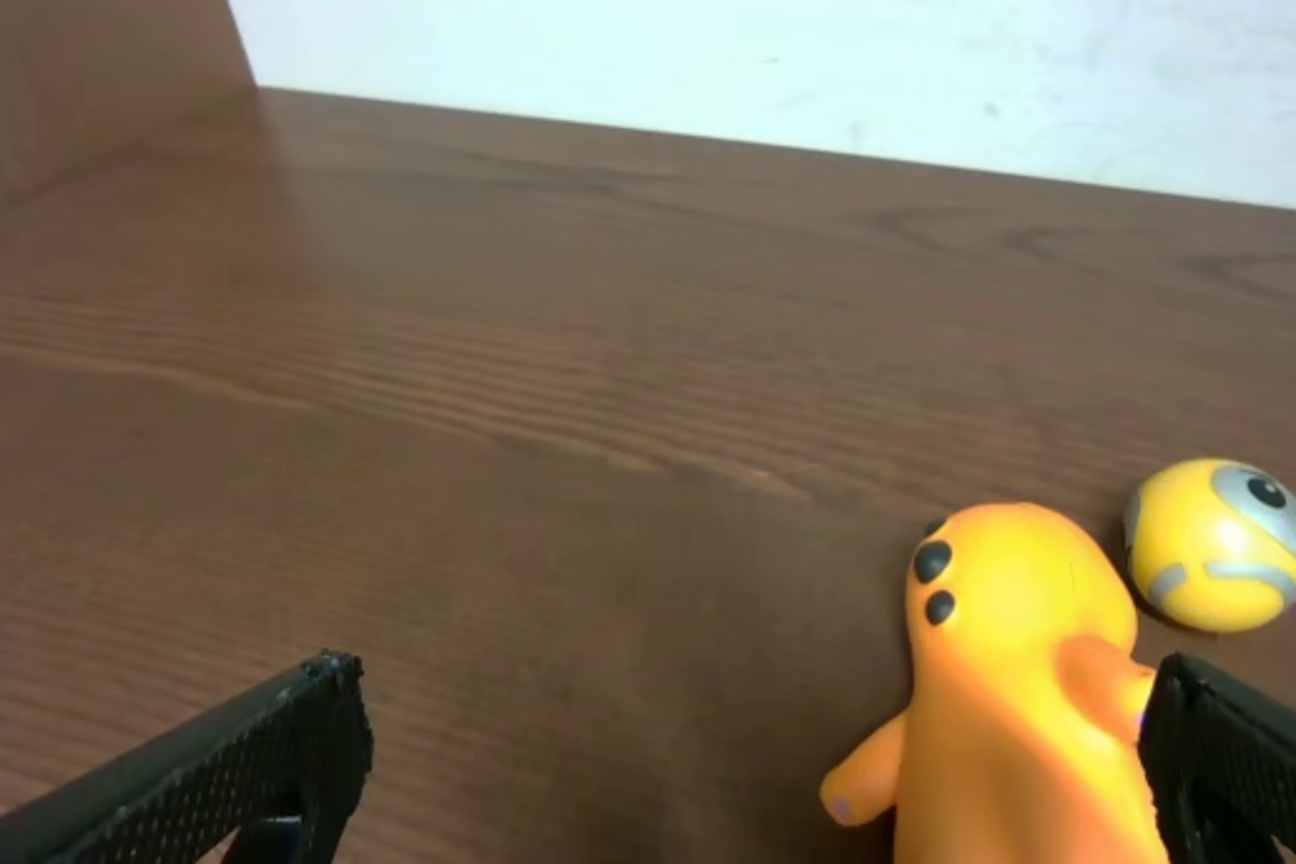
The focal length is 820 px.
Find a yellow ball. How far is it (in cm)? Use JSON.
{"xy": [1221, 538], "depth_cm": 25.3}
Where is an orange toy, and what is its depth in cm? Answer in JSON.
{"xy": [1003, 764], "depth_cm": 18.8}
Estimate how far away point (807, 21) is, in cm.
54.7
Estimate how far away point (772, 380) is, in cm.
38.8
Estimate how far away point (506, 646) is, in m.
0.271
